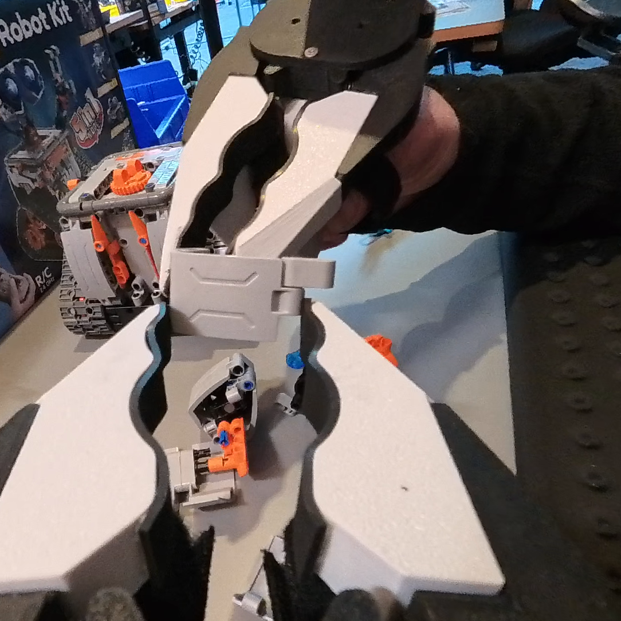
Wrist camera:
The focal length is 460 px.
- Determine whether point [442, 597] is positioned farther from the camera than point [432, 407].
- no
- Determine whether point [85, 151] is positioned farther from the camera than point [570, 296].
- yes
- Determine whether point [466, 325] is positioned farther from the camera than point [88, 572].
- yes
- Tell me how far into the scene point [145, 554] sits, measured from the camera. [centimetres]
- The depth is 6.5 centimeters.
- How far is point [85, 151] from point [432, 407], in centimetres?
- Around 49.3 centimeters.
